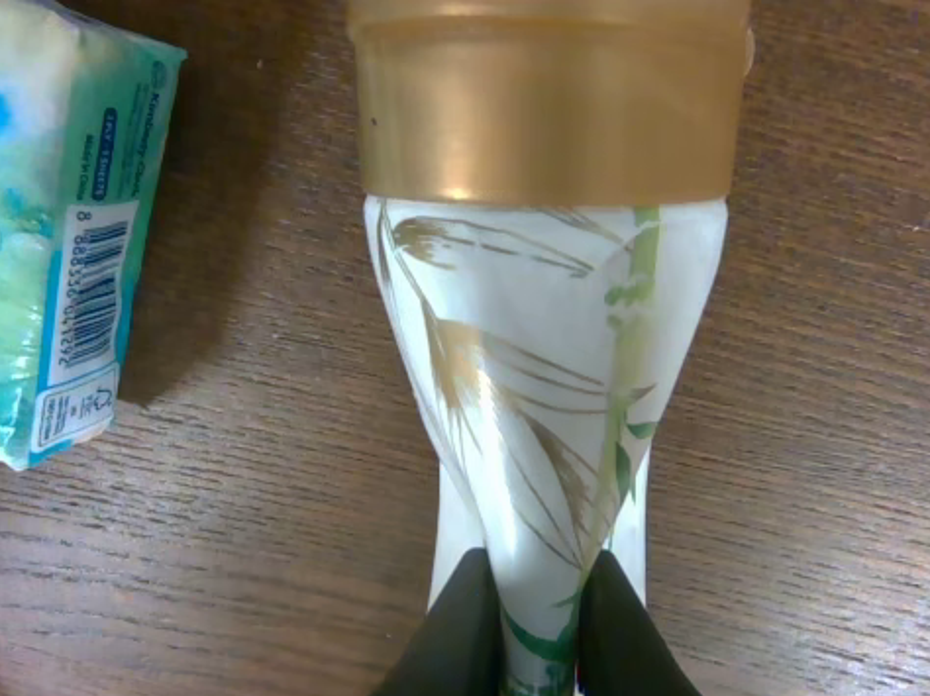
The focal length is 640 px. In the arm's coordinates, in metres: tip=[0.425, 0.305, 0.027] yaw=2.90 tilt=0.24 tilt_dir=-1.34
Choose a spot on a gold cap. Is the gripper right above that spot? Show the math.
Gold cap: at (546, 108)
Going straight down, the gripper lands at: (534, 584)
Gap right in the picture ~ 0.002 m
Gap up in the picture ~ 0.066 m
Picture right, in the arm's axes = (cos(yaw), sin(yaw)) = (cos(2.90), sin(2.90)) = (-0.971, 0.239)
Picture up, in the arm's axes = (-sin(yaw), cos(yaw)) = (-0.239, -0.971)
Move = gap right * picture right + gap up * picture up = 0.002 * (-0.971, 0.239) + 0.066 * (-0.239, -0.971) = (-0.018, -0.064) m
Goal = tip + move = (0.425, 0.305) + (-0.018, -0.064) = (0.407, 0.241) m
Distance to move = sqrt((-0.018)**2 + (-0.064)**2) = 0.066 m
Lined up (within 0.02 m)? 0.066 >= 0.02, so no
